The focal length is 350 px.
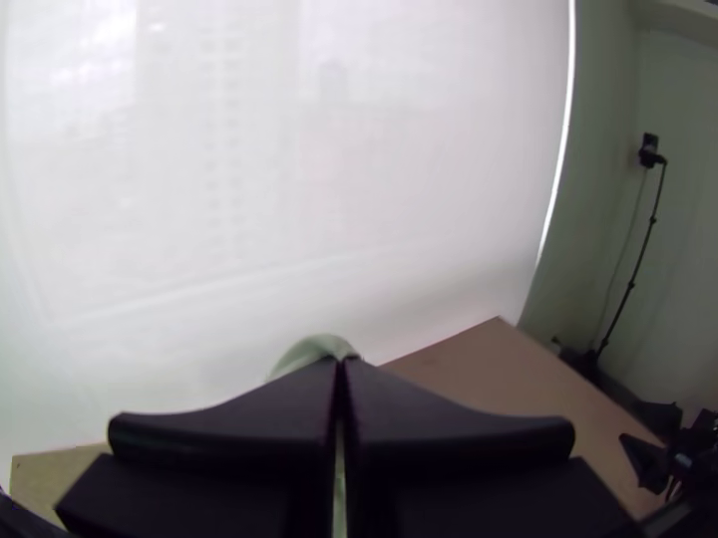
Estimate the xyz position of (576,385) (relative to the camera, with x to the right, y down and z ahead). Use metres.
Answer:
(0.512, 0.267, 0.654)

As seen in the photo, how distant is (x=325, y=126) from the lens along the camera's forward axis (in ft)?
1.531

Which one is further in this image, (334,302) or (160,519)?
(334,302)

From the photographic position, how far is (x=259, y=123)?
1.357ft

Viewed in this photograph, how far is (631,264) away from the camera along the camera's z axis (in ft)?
4.507

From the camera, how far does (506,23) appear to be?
21.99 inches

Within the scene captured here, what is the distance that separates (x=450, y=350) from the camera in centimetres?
76.2

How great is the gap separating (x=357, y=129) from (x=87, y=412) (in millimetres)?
654

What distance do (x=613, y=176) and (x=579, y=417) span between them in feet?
4.124

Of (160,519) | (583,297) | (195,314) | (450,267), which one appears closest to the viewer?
(160,519)

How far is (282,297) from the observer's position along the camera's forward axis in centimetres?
54.9

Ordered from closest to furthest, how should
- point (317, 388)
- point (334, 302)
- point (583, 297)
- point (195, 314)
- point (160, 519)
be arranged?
1. point (160, 519)
2. point (317, 388)
3. point (195, 314)
4. point (334, 302)
5. point (583, 297)

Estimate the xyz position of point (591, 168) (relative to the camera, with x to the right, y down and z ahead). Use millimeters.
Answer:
(894, -383, 1058)

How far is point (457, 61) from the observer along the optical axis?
0.539m

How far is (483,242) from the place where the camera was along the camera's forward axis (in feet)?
2.616

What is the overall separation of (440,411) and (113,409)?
61.5 centimetres

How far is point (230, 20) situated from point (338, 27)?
15.6cm

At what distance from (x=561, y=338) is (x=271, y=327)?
5.586 ft

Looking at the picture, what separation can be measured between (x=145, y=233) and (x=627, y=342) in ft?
7.320

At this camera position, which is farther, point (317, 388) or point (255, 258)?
point (255, 258)

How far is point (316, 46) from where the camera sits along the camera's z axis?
404mm

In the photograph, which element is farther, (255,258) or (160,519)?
(255,258)

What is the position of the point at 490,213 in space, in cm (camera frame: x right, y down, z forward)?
(31.0, -13.1, 76.8)
